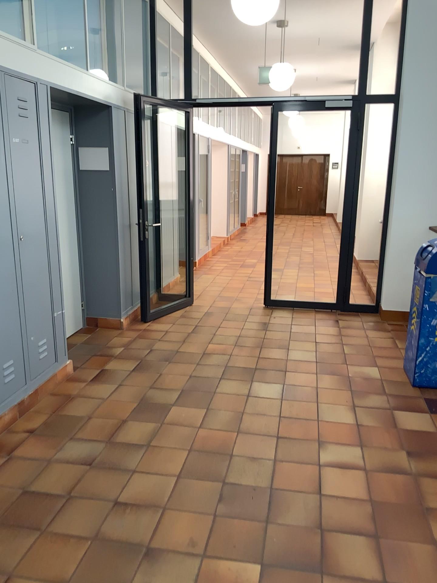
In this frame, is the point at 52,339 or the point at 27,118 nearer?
the point at 27,118

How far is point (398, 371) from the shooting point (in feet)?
13.0

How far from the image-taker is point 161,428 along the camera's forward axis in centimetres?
308

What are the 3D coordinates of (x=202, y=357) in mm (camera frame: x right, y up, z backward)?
(-132, -637, -4262)

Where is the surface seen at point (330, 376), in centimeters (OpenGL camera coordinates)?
(90, -72, -388)

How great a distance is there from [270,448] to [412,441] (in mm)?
869

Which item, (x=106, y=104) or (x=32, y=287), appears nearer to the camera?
(x=32, y=287)

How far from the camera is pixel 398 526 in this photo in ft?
7.40

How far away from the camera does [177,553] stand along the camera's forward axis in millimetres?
2084

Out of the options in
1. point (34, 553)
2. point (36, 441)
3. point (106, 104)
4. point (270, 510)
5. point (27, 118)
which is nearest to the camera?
point (34, 553)

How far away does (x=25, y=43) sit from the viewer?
3.07 meters

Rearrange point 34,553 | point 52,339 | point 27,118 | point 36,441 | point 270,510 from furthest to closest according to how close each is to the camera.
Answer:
point 52,339, point 27,118, point 36,441, point 270,510, point 34,553

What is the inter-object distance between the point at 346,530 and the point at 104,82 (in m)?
3.89

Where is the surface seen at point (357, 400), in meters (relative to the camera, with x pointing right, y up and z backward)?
(1.00, -0.83, -3.46)

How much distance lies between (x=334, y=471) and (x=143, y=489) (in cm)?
103

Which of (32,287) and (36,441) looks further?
(32,287)

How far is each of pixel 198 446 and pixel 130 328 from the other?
2.30m

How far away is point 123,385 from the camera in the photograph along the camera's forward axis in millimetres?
3701

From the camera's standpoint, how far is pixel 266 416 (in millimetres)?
3236

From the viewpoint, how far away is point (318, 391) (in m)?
3.60

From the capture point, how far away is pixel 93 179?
4.70 metres

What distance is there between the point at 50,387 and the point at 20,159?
163cm

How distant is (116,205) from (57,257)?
53.8 inches
